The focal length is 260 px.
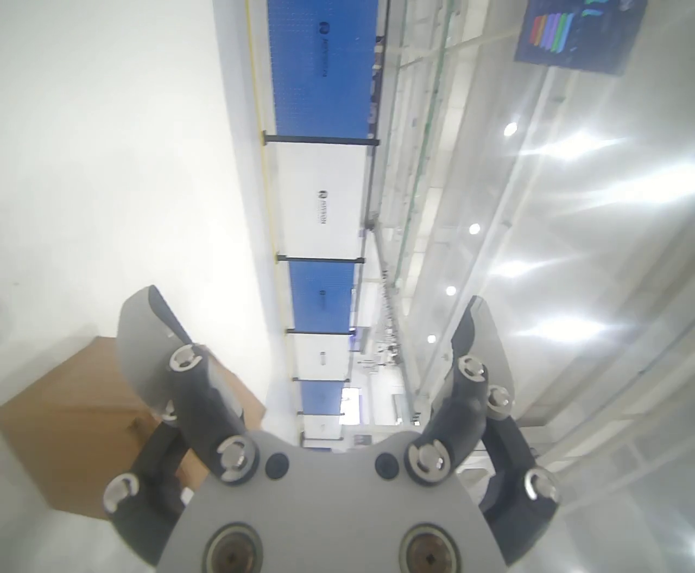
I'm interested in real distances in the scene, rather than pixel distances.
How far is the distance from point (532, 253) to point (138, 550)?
5.093m

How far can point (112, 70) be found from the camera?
180mm

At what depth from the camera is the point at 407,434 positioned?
0.216 ft

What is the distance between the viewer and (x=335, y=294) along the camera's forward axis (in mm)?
3729

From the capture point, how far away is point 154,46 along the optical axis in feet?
0.725

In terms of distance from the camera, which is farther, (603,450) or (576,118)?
(603,450)

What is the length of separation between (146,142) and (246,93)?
8.535ft

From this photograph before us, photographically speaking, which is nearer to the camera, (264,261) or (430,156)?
(264,261)

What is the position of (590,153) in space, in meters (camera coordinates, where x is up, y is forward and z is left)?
(1.675, 3.017, -3.186)

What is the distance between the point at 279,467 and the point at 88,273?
21.1cm

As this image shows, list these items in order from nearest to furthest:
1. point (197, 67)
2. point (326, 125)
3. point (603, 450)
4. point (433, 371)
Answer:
point (197, 67), point (326, 125), point (603, 450), point (433, 371)

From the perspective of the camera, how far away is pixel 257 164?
2.560 meters

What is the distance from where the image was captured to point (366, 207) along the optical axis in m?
3.072

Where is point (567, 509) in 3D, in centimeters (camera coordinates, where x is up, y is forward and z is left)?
(-369.0, 382.8, -379.6)

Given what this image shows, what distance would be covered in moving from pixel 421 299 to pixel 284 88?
5.051 m

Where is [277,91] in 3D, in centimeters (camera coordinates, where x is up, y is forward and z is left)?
(185.3, 240.1, 56.5)

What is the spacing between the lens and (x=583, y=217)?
10.830ft

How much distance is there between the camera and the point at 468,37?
3.793 m

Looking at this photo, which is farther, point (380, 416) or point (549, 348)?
point (380, 416)

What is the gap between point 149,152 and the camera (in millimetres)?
233

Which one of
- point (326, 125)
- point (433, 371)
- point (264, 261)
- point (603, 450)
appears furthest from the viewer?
point (433, 371)

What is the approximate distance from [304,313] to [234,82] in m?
2.821

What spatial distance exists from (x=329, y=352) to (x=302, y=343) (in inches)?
19.26
